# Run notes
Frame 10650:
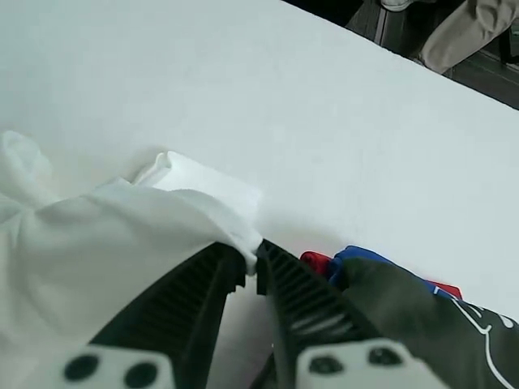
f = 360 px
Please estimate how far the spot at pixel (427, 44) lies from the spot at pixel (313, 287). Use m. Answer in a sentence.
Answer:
The spot at pixel (427, 44) and the spot at pixel (313, 287) sit about 1.248m from each other.
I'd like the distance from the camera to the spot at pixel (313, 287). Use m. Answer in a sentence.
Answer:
Seen from the camera, the spot at pixel (313, 287) lies at a depth of 0.107m.
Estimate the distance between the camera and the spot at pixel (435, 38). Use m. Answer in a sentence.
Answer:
From the look of it, the spot at pixel (435, 38) is 1.126m from the camera.
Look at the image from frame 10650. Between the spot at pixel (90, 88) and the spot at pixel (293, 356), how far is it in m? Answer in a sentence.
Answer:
The Euclidean distance from the spot at pixel (293, 356) to the spot at pixel (90, 88) measures 0.258m.
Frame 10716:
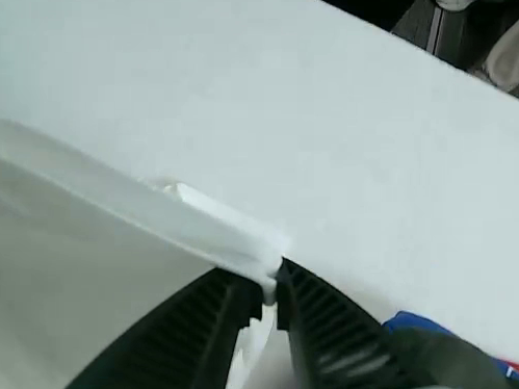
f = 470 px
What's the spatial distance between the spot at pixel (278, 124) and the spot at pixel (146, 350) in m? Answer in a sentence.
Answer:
The distance separating the spot at pixel (278, 124) and the spot at pixel (146, 350) is roughly 0.231m.
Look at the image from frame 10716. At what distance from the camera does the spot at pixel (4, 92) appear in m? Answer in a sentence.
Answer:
The range from the camera to the spot at pixel (4, 92) is 0.279m.
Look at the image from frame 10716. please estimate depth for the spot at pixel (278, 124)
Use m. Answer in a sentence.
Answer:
From where the picture was taken, the spot at pixel (278, 124) is about 0.310m away.
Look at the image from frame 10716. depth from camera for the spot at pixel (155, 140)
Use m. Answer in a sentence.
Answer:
The range from the camera to the spot at pixel (155, 140) is 0.287m.
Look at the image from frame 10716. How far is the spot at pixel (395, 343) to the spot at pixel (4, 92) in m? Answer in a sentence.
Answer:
As the crow flies, the spot at pixel (395, 343) to the spot at pixel (4, 92) is 0.267m.
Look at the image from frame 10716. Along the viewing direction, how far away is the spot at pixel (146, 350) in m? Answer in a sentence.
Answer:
From the look of it, the spot at pixel (146, 350) is 0.096m from the camera.
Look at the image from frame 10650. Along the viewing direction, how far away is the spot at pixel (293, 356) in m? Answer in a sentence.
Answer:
Looking through the camera, the spot at pixel (293, 356) is about 0.081m away.
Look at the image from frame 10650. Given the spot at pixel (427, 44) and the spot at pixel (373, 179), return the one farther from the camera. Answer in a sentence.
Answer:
From the camera's viewpoint, the farther of the spot at pixel (427, 44) and the spot at pixel (373, 179) is the spot at pixel (427, 44).
